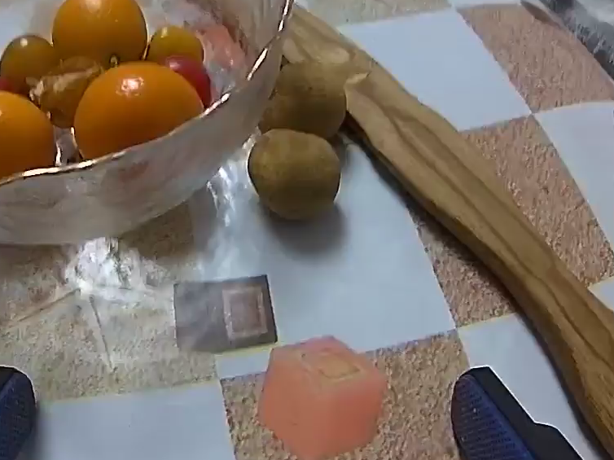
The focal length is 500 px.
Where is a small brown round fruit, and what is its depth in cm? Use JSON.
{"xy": [291, 168], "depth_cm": 12.7}
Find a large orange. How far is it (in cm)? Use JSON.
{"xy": [129, 105], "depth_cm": 12.2}
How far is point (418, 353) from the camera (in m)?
0.117
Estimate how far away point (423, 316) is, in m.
0.123
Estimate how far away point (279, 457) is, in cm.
10.5
